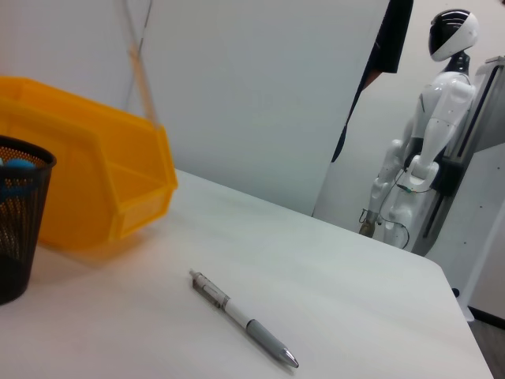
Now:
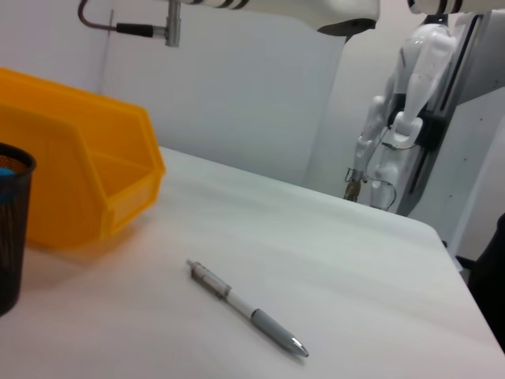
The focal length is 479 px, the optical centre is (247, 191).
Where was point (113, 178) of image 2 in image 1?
[127, 189]
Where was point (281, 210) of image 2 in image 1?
[287, 235]
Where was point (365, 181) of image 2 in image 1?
[379, 224]
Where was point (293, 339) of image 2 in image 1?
[285, 349]
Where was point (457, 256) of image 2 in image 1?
[469, 306]
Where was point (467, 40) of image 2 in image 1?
[487, 89]
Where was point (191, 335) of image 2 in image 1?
[186, 338]
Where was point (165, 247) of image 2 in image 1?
[170, 258]
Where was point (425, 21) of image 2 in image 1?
[446, 69]
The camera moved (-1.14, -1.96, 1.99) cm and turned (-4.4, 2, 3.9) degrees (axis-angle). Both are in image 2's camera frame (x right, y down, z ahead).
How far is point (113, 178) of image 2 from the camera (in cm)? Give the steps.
Same point in image 1: (127, 189)
Lens distortion: small
Without the rotation = (127, 189) rotated by (4.4, -2, -3.9) degrees = (108, 161)
Shift in y = 161 - 178 = -17 px
Pixels from centre = 161 - 191 = -30 px
Depth = (focal length * move down - pixels from centre * move ahead) / shift = (479 * (-1.96) - (-30) * 1.99) / (-17) = (-938.84 - (-59.7)) / (-17) = -879.14 / (-17) = 51.7 cm
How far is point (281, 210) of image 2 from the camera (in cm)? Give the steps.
Same point in image 1: (287, 235)
Lens distortion: small
Without the rotation = (287, 235) rotated by (4.4, -2, -3.9) degrees = (272, 196)
Shift in y = 196 - 210 = -14 px
Pixels from centre = 196 - 191 = 5 px
Depth = (focal length * move down - pixels from centre * move ahead) / shift = (479 * (-1.96) - 5 * 1.99) / (-14) = (-938.84 - 9.95) / (-14) = -948.79 / (-14) = 67.8 cm
